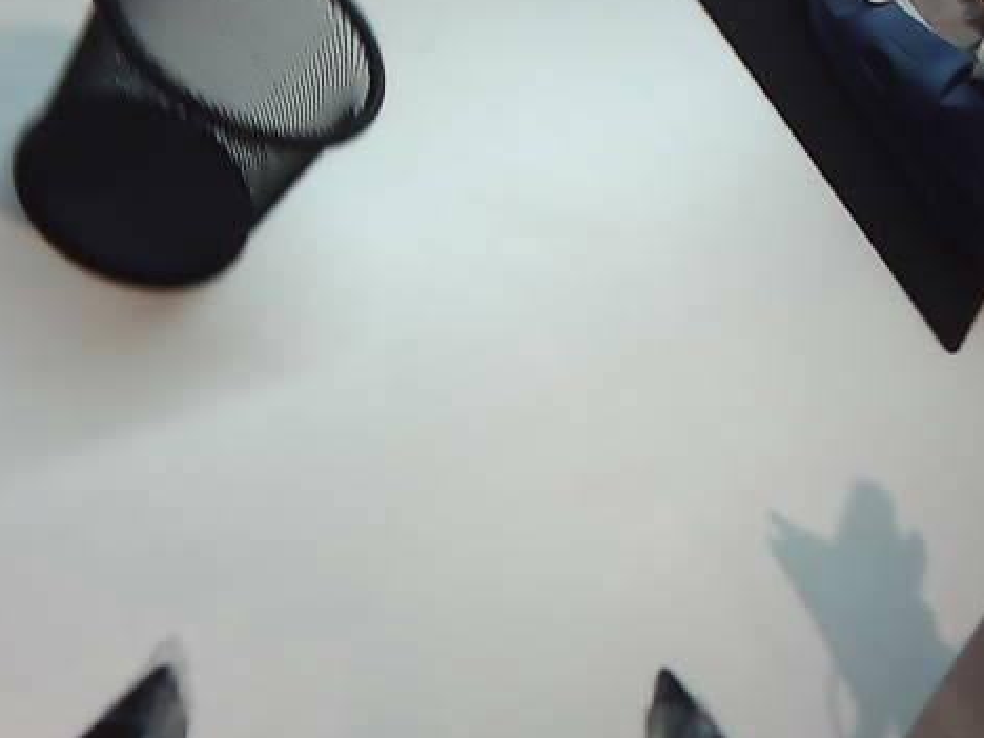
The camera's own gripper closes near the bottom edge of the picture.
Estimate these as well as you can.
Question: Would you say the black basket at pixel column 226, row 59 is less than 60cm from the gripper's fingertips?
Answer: yes

